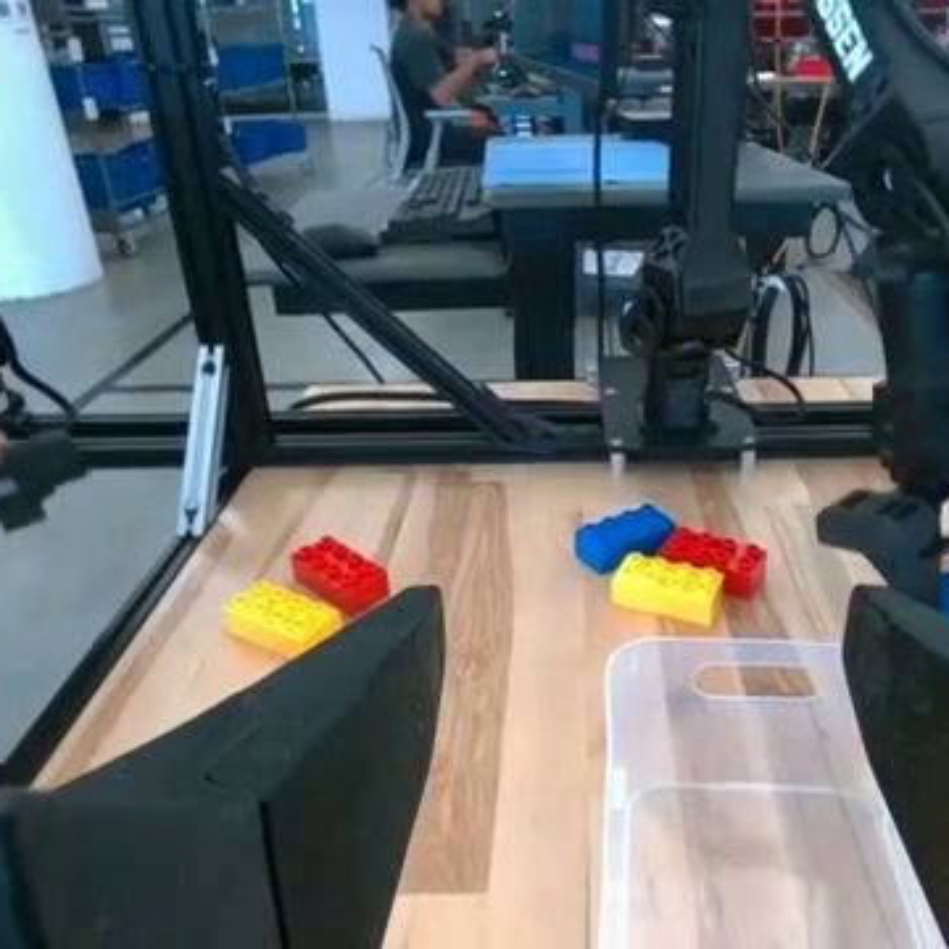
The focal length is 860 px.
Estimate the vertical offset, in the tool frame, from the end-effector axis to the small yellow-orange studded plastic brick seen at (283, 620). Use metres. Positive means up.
-0.202
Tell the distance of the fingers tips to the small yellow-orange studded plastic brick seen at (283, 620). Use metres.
0.438
